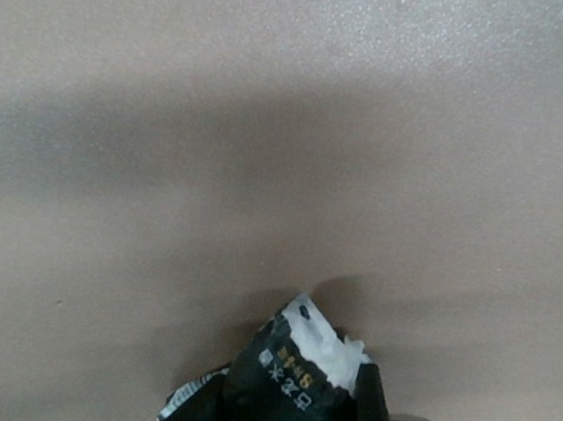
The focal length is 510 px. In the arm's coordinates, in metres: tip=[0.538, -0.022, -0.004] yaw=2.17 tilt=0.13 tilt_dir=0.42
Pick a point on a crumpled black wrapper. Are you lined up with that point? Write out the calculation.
Crumpled black wrapper: pixel (296, 416)
Going straight down, the gripper lands at: (291, 392)
Offset right in the image ≈ 0.004 m
Offset up in the image ≈ 0.014 m, after correcting for the viewing angle (in raw pixels, the point is below the landing spot)
Image right, in the arm's axes = (cos(yaw), sin(yaw)) = (cos(2.17), sin(2.17)) = (-0.564, 0.826)
Image up, in the arm's axes = (-sin(yaw), cos(yaw)) = (-0.826, -0.564)
Move = offset right × image right + offset up × image up = 0.004 × (-0.564, 0.826) + 0.014 × (-0.826, -0.564) = (-0.014, -0.005) m
Goal = tip + move = (0.538, -0.022) + (-0.014, -0.005) = (0.524, -0.027) m
Distance to move = √((-0.014)² + (-0.005)²) = 0.015 m
Lined up (within 0.02 m)? 0.015 < 0.02, so yes
